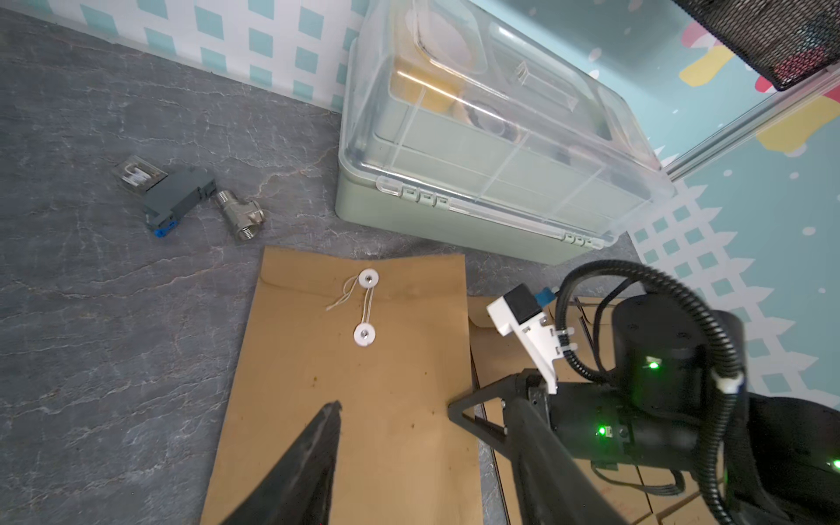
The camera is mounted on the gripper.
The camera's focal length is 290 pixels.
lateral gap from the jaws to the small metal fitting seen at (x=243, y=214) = Left 0.194 m
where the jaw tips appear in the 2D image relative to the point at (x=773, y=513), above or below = Above
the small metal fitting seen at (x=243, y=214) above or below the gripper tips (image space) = Above
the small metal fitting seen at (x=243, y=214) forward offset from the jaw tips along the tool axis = 0.238 m
